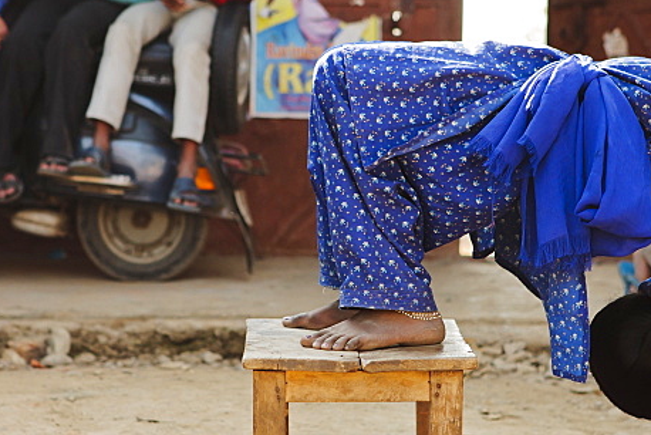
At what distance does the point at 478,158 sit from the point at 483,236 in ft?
0.77

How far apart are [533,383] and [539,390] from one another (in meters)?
0.09

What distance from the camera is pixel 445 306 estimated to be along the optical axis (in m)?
5.94

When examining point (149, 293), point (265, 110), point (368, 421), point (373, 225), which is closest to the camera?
point (373, 225)

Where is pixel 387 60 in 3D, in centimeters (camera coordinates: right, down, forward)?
(12, -31, 277)

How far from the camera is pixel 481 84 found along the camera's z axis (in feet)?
9.17

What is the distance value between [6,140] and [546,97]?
3.98 m

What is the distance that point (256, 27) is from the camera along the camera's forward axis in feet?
23.8

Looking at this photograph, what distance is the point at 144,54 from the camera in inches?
248

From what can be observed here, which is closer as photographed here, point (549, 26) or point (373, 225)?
point (373, 225)

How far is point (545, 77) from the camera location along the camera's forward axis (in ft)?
8.87

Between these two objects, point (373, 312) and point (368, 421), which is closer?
point (373, 312)

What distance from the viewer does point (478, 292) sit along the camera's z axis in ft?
21.0

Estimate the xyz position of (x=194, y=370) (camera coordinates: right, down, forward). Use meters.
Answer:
(-0.50, 0.58, 5.27)

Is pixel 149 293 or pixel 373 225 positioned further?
pixel 149 293

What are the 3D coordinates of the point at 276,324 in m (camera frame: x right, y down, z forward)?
(-0.11, 0.24, 3.07)

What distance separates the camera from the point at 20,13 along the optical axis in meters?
6.47

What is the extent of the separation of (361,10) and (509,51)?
176 inches

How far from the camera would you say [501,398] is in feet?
16.3

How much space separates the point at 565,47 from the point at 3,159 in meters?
3.42

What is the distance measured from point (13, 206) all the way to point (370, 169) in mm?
4169

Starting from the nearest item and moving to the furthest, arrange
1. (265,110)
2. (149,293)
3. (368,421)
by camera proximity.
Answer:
(368,421) < (149,293) < (265,110)

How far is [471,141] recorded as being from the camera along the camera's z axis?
271cm
